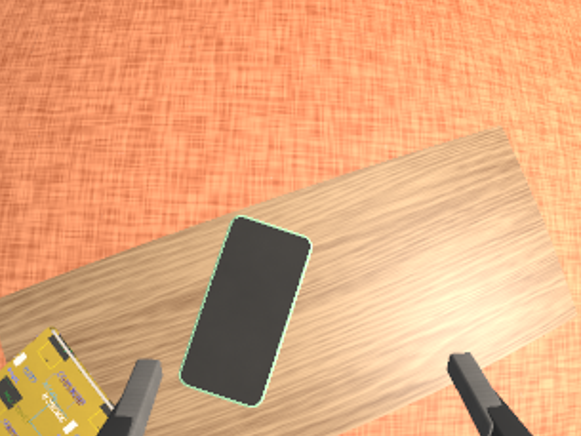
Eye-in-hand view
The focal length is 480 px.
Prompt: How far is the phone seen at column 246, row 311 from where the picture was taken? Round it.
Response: Approximately 40 centimetres.

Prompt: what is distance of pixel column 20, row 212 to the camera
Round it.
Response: Approximately 41 centimetres.

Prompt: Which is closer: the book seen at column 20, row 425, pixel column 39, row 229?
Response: The book seen at column 20, row 425.

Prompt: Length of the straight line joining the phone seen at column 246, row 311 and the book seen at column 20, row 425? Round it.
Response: Approximately 23 centimetres.

